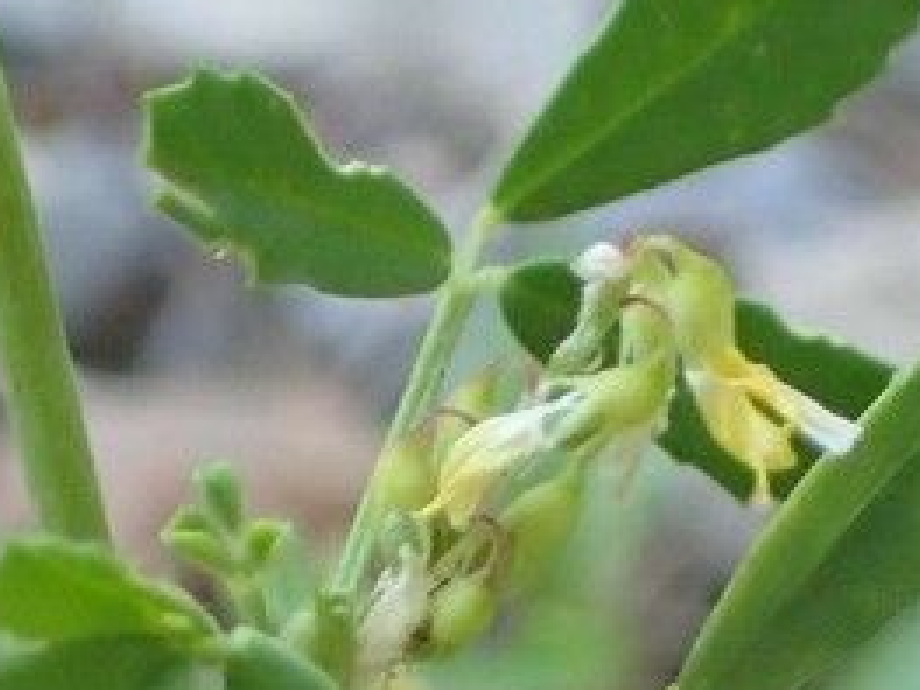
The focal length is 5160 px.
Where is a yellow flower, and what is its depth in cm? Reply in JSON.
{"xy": [718, 359], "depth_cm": 15.6}
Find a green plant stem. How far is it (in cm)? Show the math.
Position in the image: (418, 394)
Edge pixels: (341, 590), (487, 208)
Span in the image = √((487 - 341)² + (590 - 208)²) = 409 px
Real span ≈ 1.3 cm
Distance = focal length · real span / span in the image = 5160 · 1.3 / 409 = 16.4 cm
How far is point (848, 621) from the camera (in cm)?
16.0
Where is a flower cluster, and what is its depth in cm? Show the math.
Position in the image: (561, 432)
Edge pixels: (358, 639), (736, 313)
Span in the image = √((736 - 358)² + (639 - 313)²) = 499 px
Real span ≈ 1.5 cm
Distance = focal length · real span / span in the image = 5160 · 1.5 / 499 = 15.5 cm
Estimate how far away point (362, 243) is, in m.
0.17
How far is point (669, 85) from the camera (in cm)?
16.6
